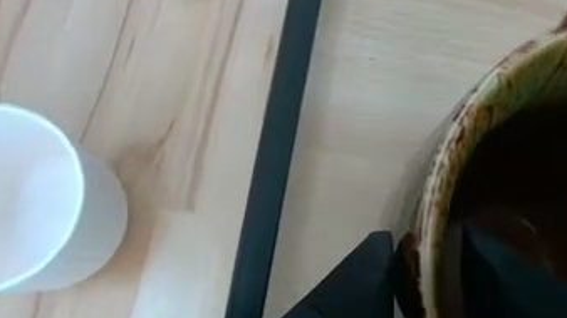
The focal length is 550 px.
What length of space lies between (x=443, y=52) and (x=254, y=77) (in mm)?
180

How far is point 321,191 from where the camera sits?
0.675ft

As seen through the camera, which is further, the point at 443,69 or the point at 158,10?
the point at 158,10

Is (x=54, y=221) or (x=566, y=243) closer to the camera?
(x=566, y=243)

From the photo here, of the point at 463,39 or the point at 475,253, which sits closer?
the point at 475,253

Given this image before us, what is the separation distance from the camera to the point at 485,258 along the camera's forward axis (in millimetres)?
84

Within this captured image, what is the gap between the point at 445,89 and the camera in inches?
8.49

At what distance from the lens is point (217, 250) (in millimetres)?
351

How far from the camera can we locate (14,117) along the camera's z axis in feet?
0.924

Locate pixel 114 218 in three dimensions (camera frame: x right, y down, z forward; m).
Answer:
(-0.092, 0.033, 0.322)

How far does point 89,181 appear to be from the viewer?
279 millimetres

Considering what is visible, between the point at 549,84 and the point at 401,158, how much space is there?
99 mm

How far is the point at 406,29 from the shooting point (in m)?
0.221

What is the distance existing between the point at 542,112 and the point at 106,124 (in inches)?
11.73

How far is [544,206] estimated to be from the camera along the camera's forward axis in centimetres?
15.8

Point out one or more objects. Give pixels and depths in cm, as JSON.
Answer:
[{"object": "black frame bar", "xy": [282, 123], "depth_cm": 19.0}]

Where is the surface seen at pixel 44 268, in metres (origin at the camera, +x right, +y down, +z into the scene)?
(-0.106, 0.049, 0.264)
